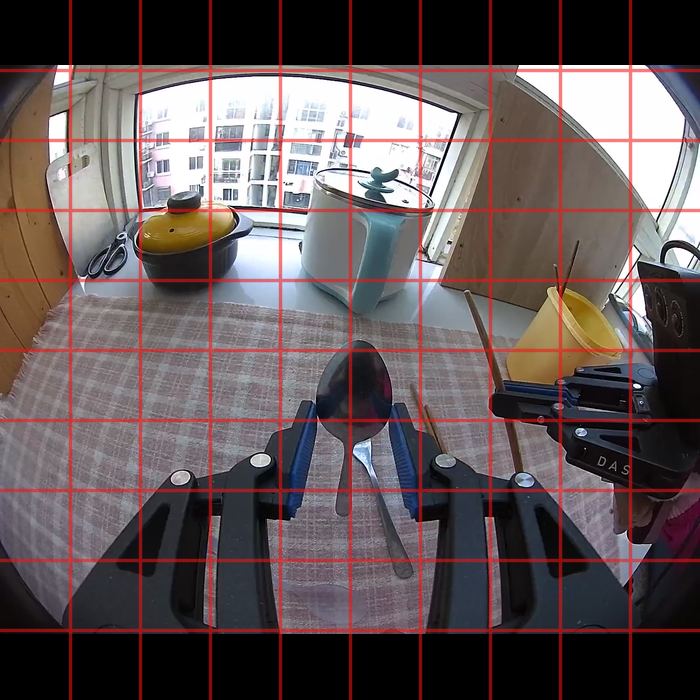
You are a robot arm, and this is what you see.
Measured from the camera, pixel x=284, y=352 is 0.294 meters away.
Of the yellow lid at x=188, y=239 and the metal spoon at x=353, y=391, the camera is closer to the metal spoon.
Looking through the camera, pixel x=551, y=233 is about 0.389 meters away.
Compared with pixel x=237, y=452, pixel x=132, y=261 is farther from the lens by 0.135 meters.
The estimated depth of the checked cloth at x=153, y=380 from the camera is 0.229 meters.
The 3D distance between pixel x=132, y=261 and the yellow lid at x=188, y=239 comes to 0.204 meters.
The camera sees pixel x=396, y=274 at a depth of 0.354 meters.
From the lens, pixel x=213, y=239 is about 0.291 meters away.
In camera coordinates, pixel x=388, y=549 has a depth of 0.178 meters.
